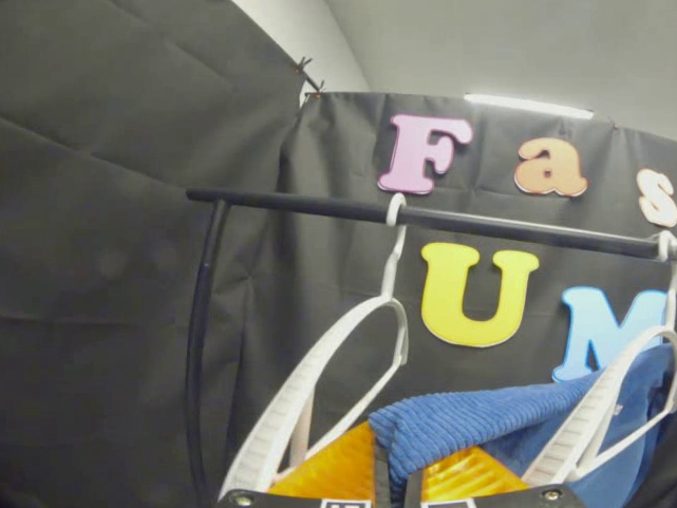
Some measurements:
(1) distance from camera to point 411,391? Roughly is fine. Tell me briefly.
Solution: Close to 1.0 m.
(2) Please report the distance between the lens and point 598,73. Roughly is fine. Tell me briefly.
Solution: 1.7 m.
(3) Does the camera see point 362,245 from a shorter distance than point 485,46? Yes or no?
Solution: Yes.
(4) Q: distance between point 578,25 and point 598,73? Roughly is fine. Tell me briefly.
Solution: 0.6 m or so.
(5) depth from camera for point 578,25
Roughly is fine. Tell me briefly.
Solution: I'd say 1.3 m.
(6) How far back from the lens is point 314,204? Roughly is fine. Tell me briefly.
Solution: About 0.3 m from the camera.
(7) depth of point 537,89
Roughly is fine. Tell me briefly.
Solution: Estimated at 2.2 m.
